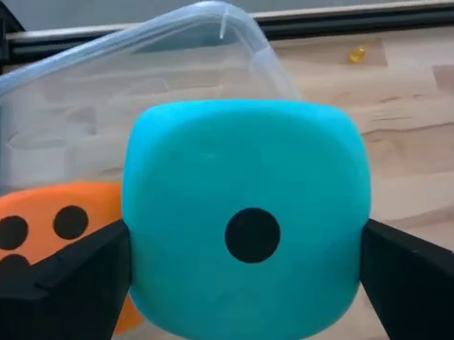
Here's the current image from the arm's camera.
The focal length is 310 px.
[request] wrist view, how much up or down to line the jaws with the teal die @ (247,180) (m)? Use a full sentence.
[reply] In the eye-in-hand camera, the up/down gap between the gripper's aim and the teal die @ (247,180) is 0.022m up.
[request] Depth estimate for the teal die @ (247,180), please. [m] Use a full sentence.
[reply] The depth at the teal die @ (247,180) is 0.091m.
